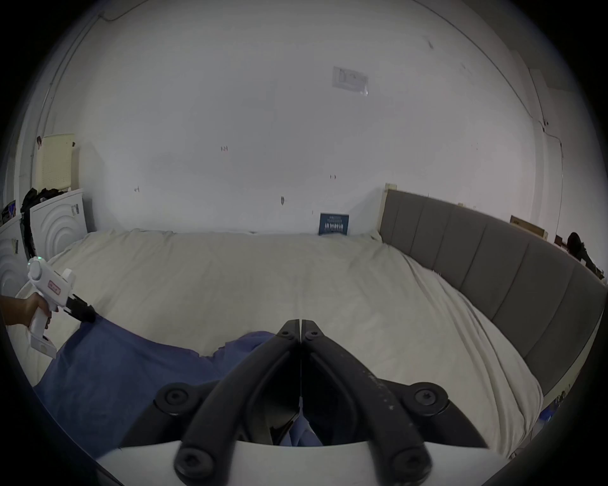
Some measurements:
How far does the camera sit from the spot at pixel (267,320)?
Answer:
37.2 centimetres
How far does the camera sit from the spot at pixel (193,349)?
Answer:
26.5 centimetres
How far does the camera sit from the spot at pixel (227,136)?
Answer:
79.8 centimetres
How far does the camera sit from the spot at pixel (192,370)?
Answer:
22.3 centimetres
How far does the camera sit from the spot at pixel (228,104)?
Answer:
72.7 centimetres
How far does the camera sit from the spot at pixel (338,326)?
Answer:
36.7 centimetres
